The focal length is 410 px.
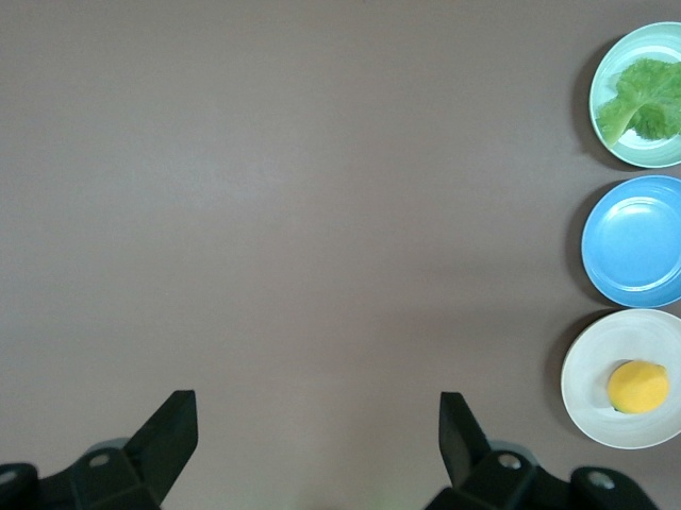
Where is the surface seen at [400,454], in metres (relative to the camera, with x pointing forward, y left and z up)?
(0.670, -0.093, -0.318)

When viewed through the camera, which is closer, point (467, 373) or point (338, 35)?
point (338, 35)

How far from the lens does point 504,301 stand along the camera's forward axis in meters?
0.640

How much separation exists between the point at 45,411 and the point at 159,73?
0.571 meters

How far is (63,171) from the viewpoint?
0.625m

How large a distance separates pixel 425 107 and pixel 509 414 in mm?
500

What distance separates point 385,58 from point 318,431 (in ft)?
1.927

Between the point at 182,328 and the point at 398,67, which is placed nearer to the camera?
the point at 398,67

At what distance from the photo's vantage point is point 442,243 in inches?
24.83

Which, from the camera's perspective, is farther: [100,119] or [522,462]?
[100,119]

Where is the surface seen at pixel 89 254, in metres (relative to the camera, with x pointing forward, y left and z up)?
(0.639, 0.396, 0.008)

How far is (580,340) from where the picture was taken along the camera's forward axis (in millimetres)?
628

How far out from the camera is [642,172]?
2.016ft

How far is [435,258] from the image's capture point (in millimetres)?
633

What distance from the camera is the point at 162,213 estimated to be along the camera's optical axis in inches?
24.83

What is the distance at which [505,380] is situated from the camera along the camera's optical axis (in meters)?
0.654

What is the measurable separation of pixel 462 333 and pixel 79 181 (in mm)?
637
